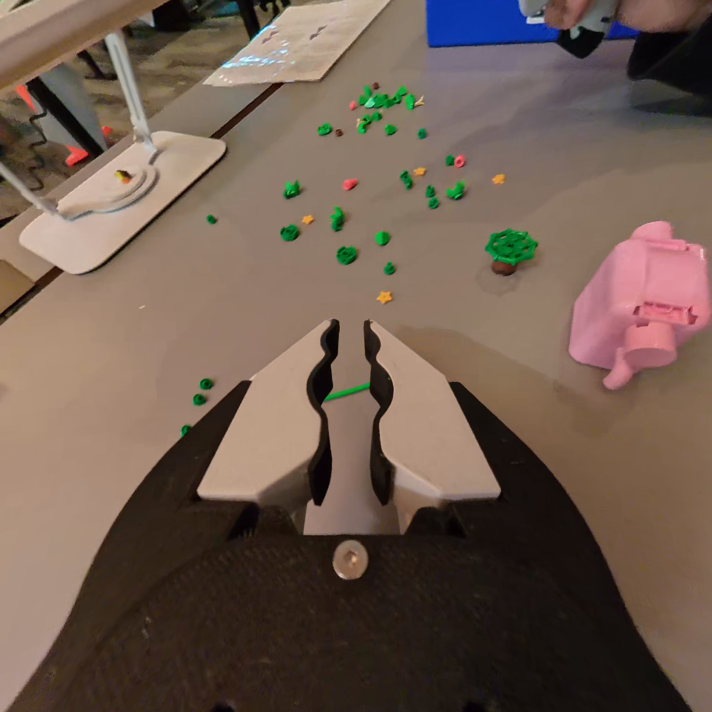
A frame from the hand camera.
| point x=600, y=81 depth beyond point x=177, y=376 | 7 centimeters. |
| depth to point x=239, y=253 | 27 centimeters. |
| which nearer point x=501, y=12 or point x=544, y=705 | Point x=544, y=705. |
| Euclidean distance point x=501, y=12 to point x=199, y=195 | 39 centimeters. |
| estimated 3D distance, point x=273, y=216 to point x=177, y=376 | 17 centimeters. |
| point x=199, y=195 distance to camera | 32 centimeters. |
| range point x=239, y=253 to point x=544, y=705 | 29 centimeters. |
